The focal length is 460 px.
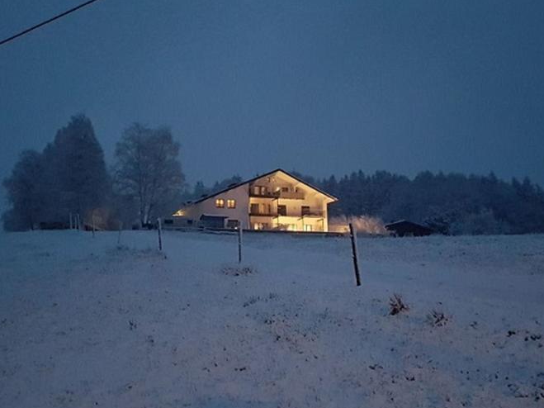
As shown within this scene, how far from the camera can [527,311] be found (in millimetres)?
11583

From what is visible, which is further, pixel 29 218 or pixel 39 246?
pixel 29 218

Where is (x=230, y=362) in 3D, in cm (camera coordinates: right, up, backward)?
(-89, -346, -1002)

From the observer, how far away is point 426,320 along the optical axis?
445 inches

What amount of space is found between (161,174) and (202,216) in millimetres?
9158

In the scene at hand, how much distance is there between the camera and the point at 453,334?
10.3 m

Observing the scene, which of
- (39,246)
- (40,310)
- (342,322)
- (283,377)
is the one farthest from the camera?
(39,246)

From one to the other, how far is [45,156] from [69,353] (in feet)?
225

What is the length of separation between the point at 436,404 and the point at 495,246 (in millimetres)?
21342

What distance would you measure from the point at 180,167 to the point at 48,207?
1943cm

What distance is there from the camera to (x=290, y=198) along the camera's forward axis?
229 ft

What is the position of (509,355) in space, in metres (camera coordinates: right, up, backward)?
(4.78, -3.04, -9.01)

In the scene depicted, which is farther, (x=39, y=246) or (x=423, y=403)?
(x=39, y=246)

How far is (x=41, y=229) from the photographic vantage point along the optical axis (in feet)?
194

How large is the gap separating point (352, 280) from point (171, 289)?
6.75 m

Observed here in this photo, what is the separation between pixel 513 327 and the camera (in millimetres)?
10297

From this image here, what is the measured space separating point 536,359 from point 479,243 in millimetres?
21348

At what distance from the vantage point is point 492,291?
15.1 meters

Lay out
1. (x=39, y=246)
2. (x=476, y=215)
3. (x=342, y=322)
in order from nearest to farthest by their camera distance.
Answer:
1. (x=342, y=322)
2. (x=39, y=246)
3. (x=476, y=215)

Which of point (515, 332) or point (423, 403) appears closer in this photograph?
point (423, 403)

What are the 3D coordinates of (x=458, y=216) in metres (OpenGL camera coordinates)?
(30.57, -2.12, -74.03)

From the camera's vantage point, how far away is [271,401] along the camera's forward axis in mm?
8389

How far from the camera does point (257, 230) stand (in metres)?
50.0
